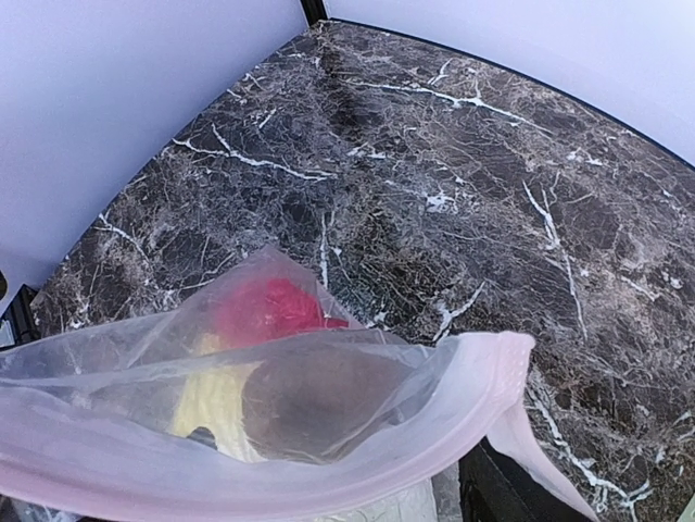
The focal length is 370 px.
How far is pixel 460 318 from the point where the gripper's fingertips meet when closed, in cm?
23.4

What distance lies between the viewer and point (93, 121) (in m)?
0.43

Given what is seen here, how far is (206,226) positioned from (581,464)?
445 millimetres

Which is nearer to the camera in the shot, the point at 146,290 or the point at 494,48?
the point at 146,290

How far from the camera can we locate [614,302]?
0.890 ft

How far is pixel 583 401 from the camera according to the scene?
24.5cm

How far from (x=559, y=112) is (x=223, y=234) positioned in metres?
0.43

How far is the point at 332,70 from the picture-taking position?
49.5 centimetres

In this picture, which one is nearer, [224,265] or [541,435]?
[541,435]

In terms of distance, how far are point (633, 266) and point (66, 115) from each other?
70.4cm

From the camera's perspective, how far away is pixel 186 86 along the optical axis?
517mm

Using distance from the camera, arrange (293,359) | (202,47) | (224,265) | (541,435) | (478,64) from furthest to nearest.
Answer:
1. (202,47)
2. (478,64)
3. (224,265)
4. (293,359)
5. (541,435)

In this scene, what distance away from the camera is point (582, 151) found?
345mm

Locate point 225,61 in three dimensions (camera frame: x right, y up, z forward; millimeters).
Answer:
(-189, 336, 545)

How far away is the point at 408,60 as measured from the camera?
1.543 ft

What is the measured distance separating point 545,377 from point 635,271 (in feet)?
0.47

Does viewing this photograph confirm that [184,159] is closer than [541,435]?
No

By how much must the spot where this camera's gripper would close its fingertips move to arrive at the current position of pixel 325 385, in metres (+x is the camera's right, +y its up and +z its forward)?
(-0.011, -0.051, 0.205)

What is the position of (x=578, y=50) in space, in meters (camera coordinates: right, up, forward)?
(0.300, 0.263, 0.344)

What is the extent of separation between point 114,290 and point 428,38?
1.936ft

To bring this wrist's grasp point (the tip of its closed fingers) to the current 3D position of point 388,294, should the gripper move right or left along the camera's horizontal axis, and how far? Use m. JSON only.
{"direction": "right", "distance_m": 0.044}

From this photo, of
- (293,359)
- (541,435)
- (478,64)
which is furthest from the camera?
(478,64)

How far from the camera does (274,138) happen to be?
0.45 meters

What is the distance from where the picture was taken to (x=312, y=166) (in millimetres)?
415

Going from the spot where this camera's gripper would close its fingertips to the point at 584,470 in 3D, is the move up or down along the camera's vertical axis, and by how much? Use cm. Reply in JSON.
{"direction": "down", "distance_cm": 11.5}

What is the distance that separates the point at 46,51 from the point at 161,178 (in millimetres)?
253

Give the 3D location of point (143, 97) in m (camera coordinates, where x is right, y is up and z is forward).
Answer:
(-0.294, 0.249, 0.474)
